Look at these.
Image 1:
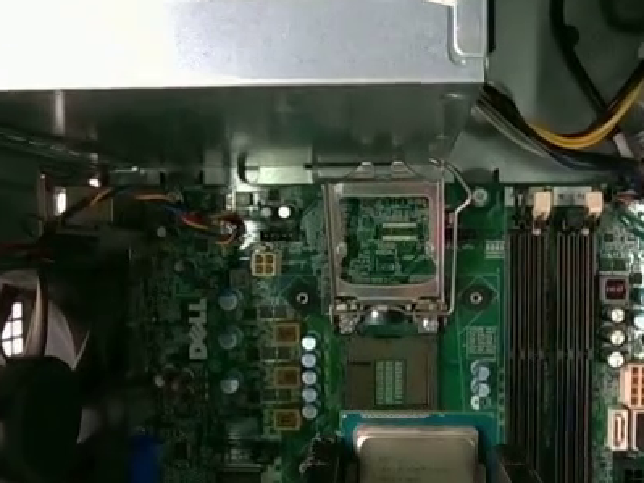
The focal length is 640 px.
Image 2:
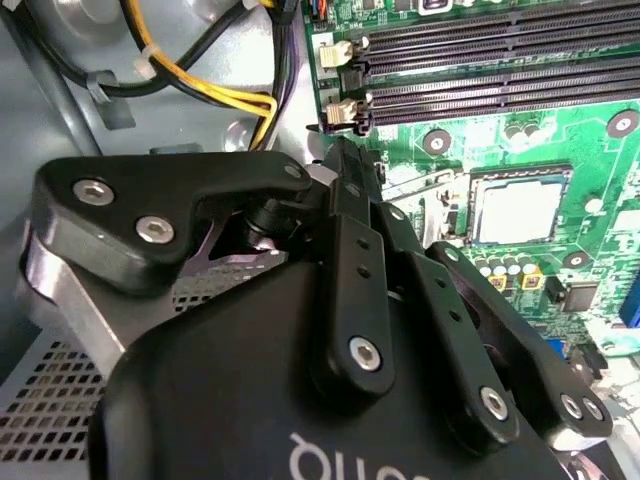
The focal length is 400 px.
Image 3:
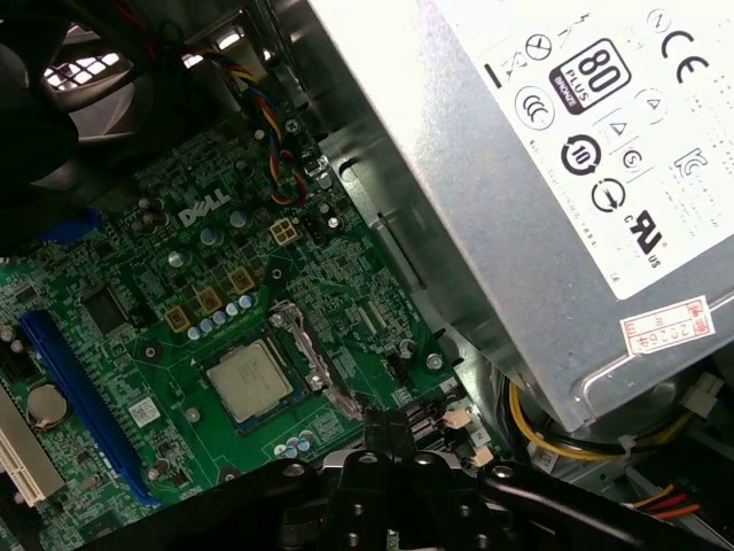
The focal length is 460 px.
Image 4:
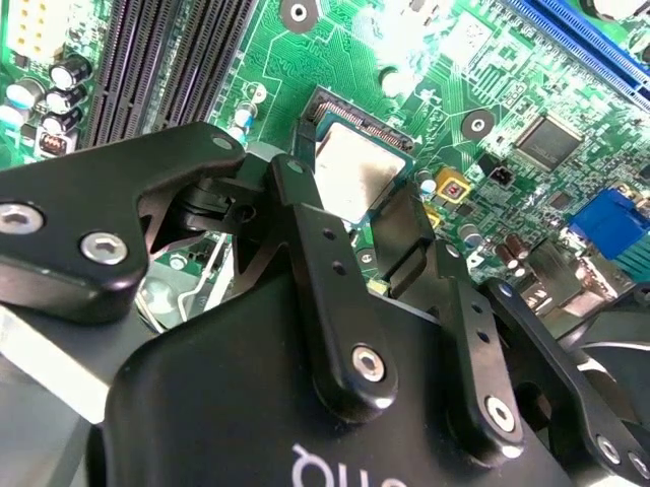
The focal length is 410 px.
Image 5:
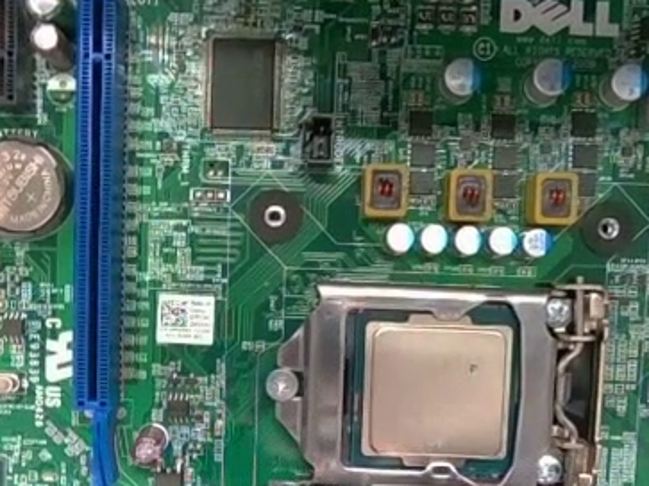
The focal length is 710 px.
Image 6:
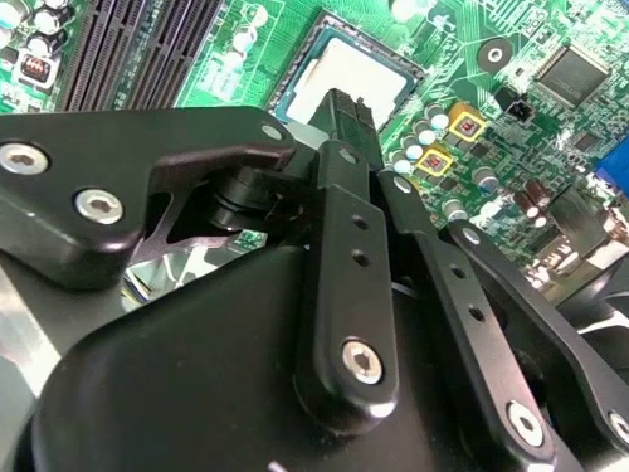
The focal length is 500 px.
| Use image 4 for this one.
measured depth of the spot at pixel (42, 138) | 14.1 cm |
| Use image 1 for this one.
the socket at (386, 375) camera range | 27.3 cm |
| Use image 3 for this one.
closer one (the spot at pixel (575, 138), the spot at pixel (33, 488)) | the spot at pixel (575, 138) |
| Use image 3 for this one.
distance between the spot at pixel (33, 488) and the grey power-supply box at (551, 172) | 26.6 cm |
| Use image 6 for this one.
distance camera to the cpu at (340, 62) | 16.3 cm |
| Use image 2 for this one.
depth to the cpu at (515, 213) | 18.4 cm |
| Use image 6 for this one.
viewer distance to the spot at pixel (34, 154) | 7.2 cm |
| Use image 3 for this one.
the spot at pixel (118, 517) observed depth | 23.1 cm |
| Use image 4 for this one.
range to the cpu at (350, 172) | 15.3 cm |
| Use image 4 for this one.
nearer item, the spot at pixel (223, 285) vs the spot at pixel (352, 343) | the spot at pixel (352, 343) |
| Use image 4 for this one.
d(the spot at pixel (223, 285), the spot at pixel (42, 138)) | 8.5 cm |
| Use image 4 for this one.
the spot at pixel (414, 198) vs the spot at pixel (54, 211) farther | the spot at pixel (414, 198) |
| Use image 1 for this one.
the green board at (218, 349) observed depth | 28.5 cm |
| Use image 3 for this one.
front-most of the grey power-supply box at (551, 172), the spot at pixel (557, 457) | the grey power-supply box at (551, 172) |
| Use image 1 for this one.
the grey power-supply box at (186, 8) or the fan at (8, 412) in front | the grey power-supply box |
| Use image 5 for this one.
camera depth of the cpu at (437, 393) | 15.6 cm |
